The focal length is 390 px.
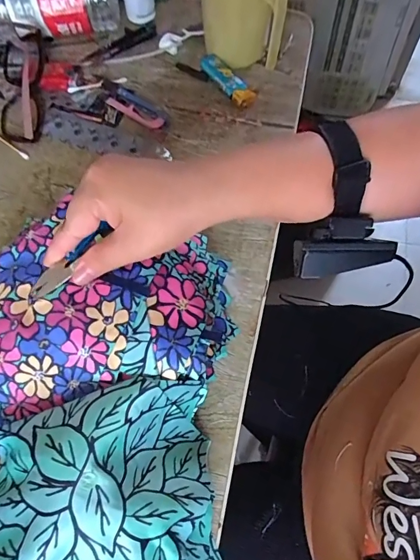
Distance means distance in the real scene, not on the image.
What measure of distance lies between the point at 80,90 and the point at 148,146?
0.119m

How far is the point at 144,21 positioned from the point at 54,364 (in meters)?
0.477

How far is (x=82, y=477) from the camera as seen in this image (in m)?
0.218

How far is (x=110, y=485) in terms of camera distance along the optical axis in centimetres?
22.4

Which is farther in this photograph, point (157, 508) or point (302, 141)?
point (302, 141)

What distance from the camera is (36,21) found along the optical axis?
518 millimetres

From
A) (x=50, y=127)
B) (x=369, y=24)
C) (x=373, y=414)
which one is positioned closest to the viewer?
(x=373, y=414)

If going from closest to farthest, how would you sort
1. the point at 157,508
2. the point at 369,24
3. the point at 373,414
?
the point at 157,508 → the point at 373,414 → the point at 369,24

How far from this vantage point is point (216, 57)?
1.676 ft

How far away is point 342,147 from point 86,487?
275 mm

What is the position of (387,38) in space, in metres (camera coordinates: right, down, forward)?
(0.544, -0.712, 1.343)

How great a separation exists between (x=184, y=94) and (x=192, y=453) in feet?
1.342

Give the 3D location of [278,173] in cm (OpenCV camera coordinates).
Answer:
(4.5, -6.7, 27.3)

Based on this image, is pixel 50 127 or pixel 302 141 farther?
pixel 50 127

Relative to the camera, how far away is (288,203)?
0.930ft

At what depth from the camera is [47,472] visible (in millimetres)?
216

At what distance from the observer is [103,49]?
1.787 feet

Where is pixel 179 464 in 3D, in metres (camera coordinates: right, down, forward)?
(-0.023, 0.140, 0.273)

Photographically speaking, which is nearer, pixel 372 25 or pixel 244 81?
pixel 244 81

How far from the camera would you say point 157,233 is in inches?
10.52

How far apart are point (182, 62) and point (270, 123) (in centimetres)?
14.1

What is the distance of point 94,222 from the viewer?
0.270m

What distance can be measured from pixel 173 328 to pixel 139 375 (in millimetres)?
42
